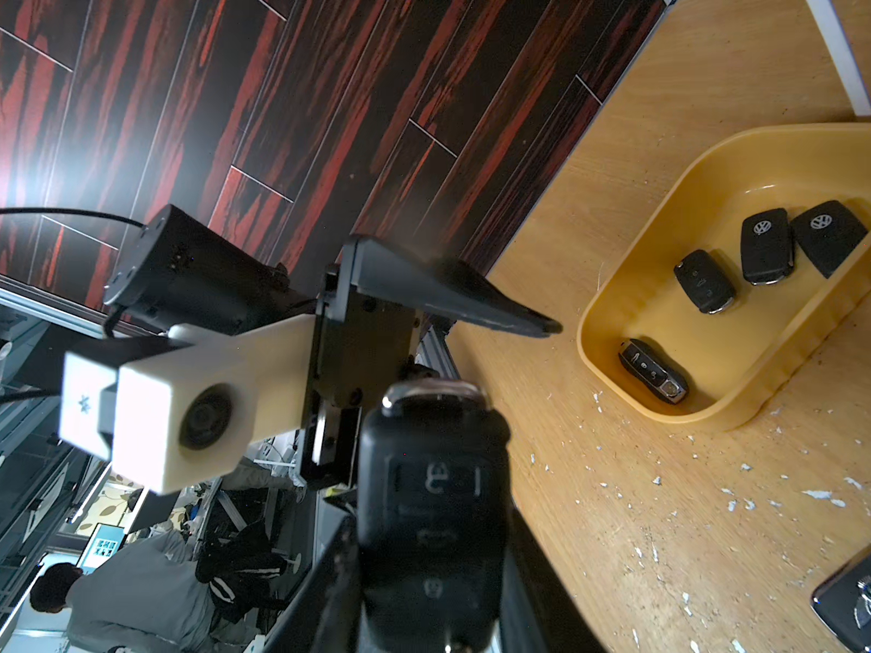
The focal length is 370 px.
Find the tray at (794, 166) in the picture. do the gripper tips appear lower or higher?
lower
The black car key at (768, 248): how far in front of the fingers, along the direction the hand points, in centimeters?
25.1
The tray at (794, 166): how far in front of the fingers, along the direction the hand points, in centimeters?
28.4
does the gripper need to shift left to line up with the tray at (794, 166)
no
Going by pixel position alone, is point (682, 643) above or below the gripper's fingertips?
below
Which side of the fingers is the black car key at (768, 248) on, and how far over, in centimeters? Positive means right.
30.3
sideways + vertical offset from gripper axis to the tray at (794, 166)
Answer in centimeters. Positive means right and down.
[32.8, -6.0]
